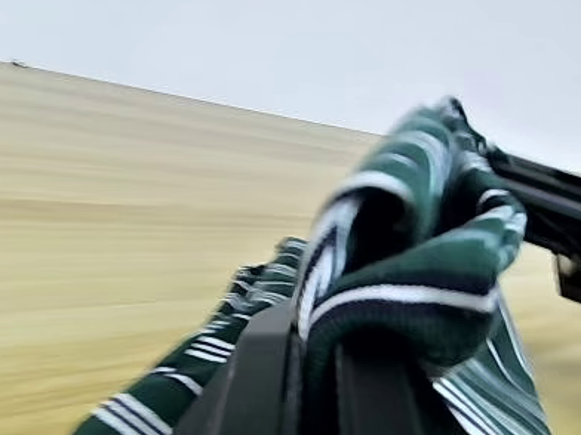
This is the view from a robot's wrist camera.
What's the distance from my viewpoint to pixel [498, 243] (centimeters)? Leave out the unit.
7

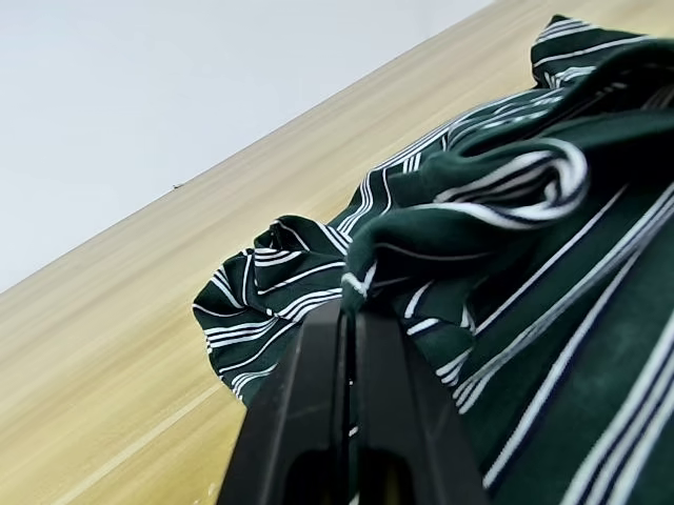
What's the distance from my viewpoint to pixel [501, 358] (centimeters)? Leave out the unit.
10

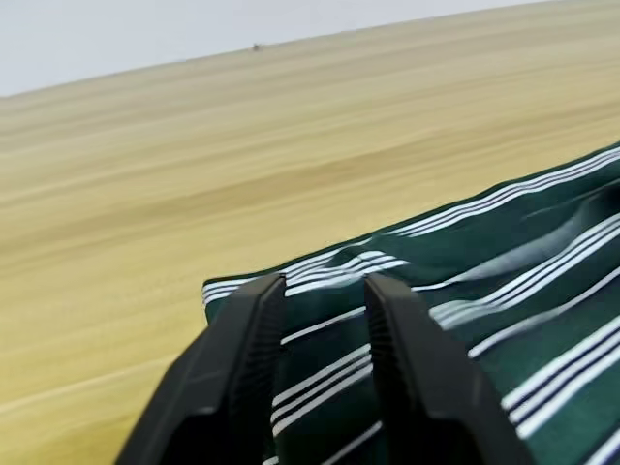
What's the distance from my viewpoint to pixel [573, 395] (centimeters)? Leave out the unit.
11

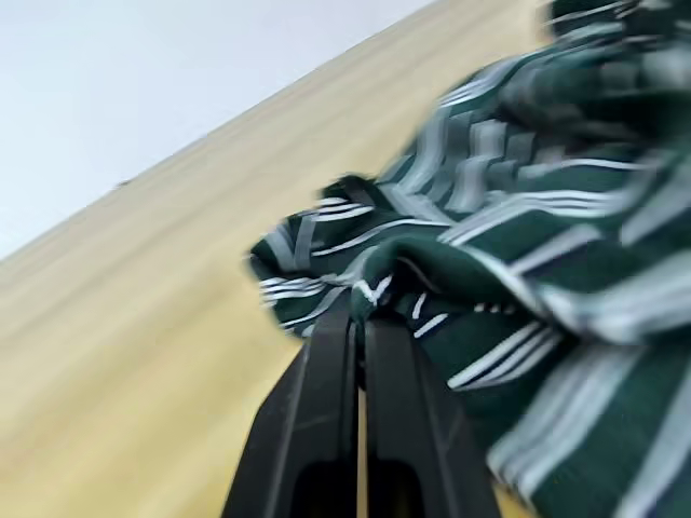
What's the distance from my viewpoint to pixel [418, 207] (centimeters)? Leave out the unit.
19

